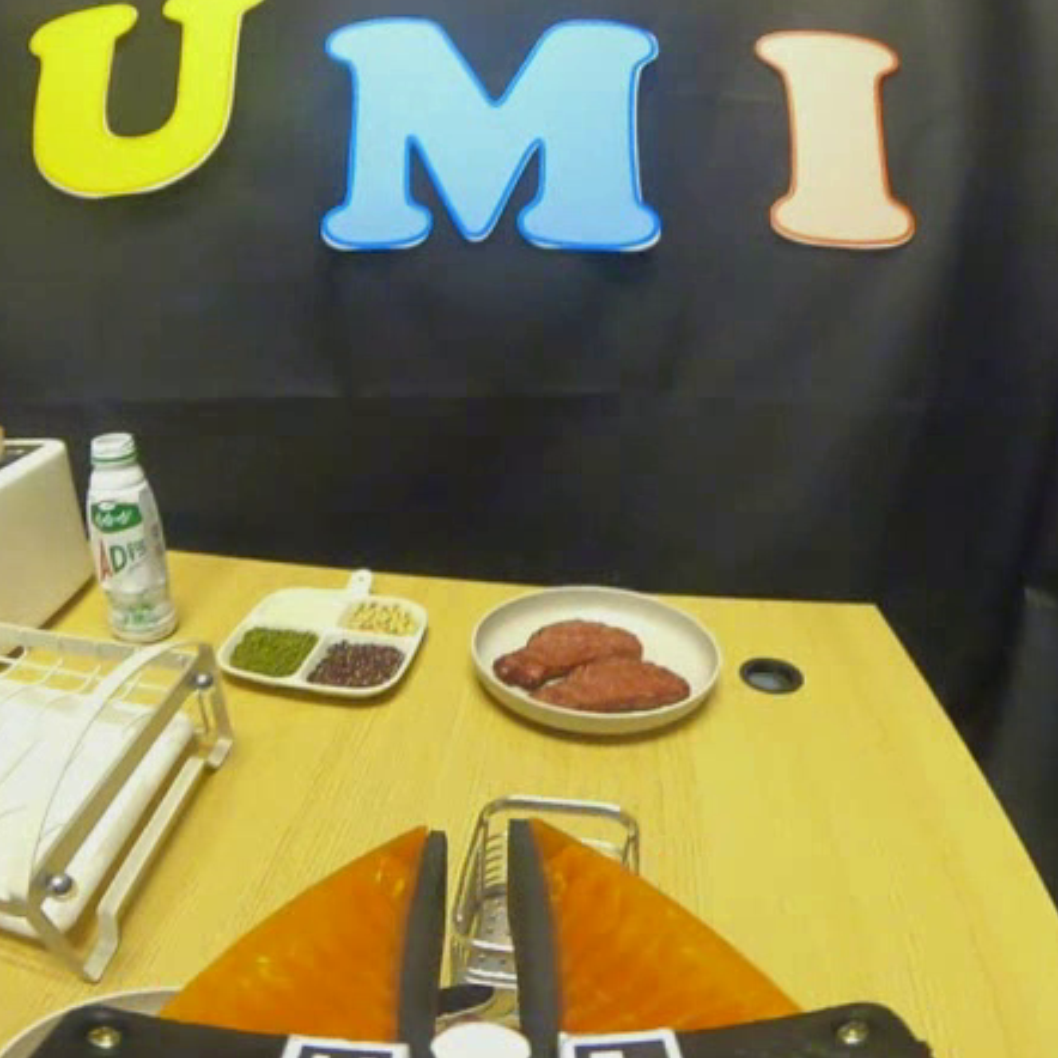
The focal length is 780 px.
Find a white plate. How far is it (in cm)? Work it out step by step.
Position in the image: (673, 640)
Edges: (471, 642), (715, 677)
Apparent span = √((715 - 471)² + (677 - 642)²) = 246 px
Real span ≈ 20.4 cm
Depth = focal length · real span / apparent span = 780 · 20.4 / 246 = 64.7 cm
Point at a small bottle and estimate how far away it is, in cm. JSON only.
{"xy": [120, 501], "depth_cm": 59.2}
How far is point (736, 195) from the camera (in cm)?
72.1
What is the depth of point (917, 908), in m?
0.355
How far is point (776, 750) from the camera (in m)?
0.522
